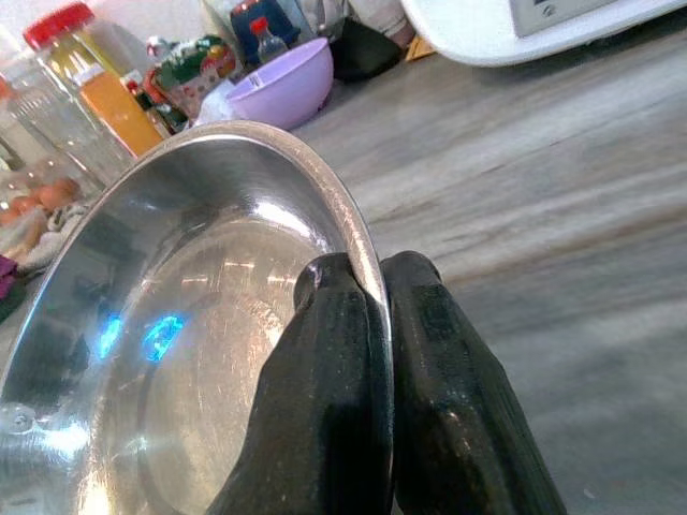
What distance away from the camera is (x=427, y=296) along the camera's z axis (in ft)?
0.245

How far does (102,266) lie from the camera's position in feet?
0.569

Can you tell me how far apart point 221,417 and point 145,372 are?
0.163 feet

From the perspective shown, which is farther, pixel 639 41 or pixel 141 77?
pixel 141 77

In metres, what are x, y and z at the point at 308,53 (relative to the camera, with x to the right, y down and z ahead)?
(-0.041, -0.245, 0.531)

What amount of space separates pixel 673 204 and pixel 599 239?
0.029m

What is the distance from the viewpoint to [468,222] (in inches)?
8.24

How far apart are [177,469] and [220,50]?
549 mm

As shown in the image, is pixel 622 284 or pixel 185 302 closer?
pixel 622 284

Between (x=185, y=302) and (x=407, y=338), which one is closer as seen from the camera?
(x=407, y=338)

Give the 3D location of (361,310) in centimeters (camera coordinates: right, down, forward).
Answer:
(0.3, 1.0, 7.2)

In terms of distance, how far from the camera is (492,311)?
6.34 inches

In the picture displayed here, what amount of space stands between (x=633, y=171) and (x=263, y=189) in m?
0.155

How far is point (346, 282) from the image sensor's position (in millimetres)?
81

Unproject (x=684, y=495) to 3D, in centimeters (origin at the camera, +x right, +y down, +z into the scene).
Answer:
(7.6, 5.4, 9.7)

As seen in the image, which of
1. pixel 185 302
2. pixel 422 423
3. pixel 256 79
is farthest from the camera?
pixel 256 79

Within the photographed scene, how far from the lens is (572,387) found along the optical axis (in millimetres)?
125

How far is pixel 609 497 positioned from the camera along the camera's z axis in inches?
4.03

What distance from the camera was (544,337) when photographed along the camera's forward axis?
142 mm

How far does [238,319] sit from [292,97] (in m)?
0.375

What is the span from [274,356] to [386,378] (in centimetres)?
1.9

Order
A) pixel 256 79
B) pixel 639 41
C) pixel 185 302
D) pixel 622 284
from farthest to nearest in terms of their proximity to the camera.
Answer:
1. pixel 256 79
2. pixel 639 41
3. pixel 185 302
4. pixel 622 284

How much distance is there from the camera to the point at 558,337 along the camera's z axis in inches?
5.50
